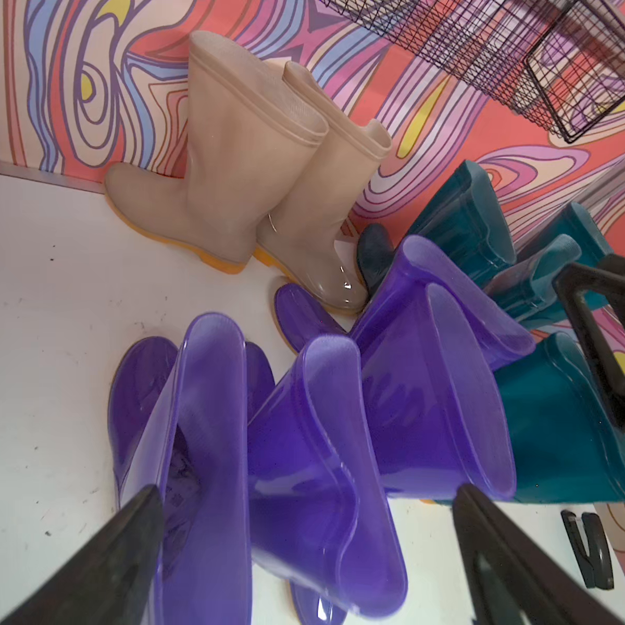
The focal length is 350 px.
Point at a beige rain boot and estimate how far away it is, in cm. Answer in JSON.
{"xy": [255, 131], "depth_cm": 37.3}
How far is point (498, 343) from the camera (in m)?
0.328
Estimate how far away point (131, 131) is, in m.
0.503
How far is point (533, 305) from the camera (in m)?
0.409
